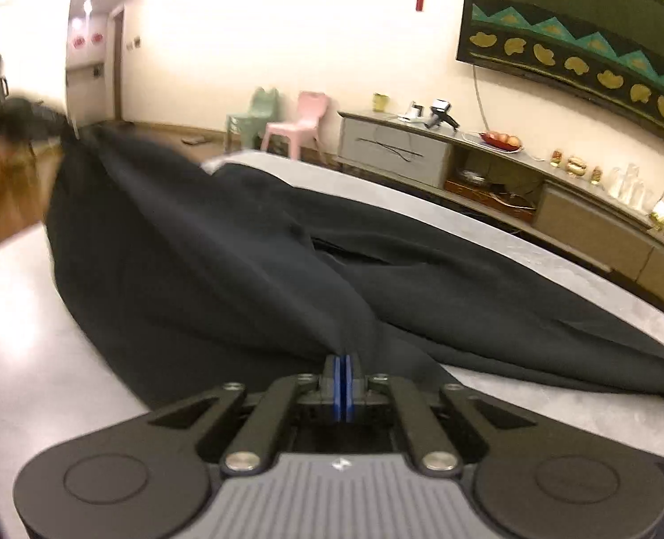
Q: depth check: the pink chair at (300, 122) vs the long sideboard at (496, 176), which is farther
A: The pink chair
Q: depth check: the green chair at (251, 118) vs the spot at pixel (466, 169), which is farther
A: The green chair at (251, 118)
Q: depth check: the spot at pixel (253, 24) vs the spot at pixel (429, 147), which is farther
A: The spot at pixel (253, 24)
Q: depth check: the spot at pixel (239, 143) vs the spot at pixel (535, 120), which is farther
A: The spot at pixel (239, 143)
